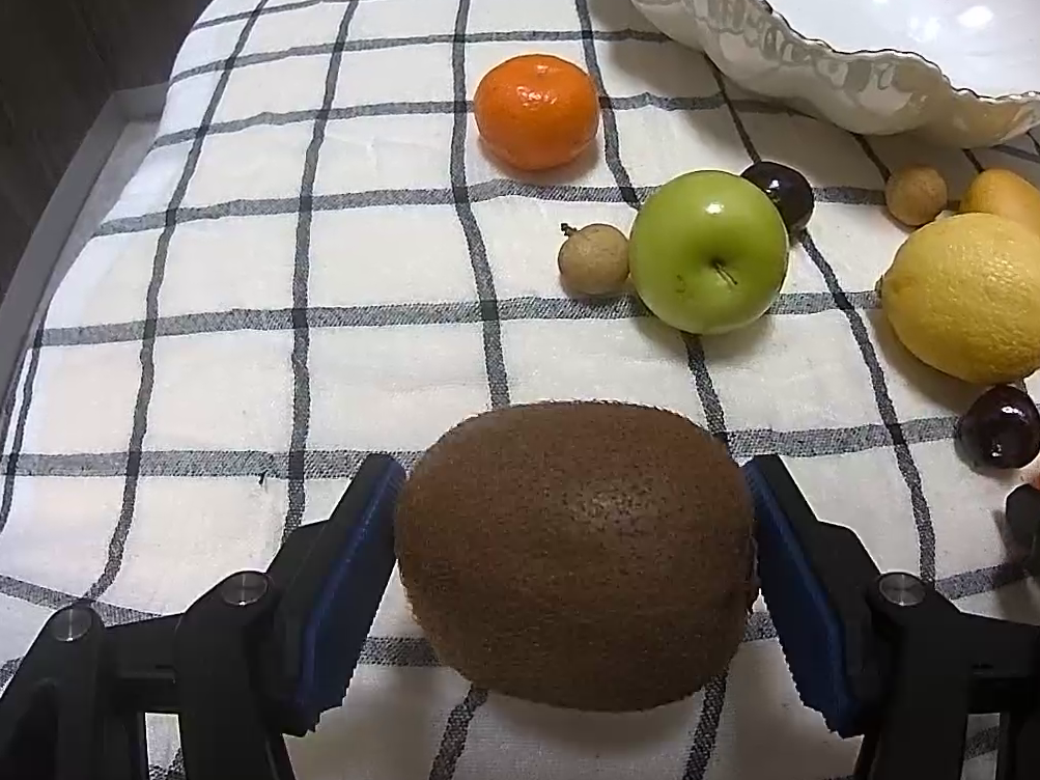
Operator: Tell me if the green apple seen at (708, 240) would slide into a 2 centimetres opening without touching the sides.
Robot: No.
Operator: please estimate depth for the lemon seen at (973, 291)
Roughly is fine. Write numbers in words.
Robot: Sixteen centimetres.
Operator: Range to the brown kiwi seen at (575, 554)? Roughly is fine. Write numbers in words.
Robot: Eight centimetres.
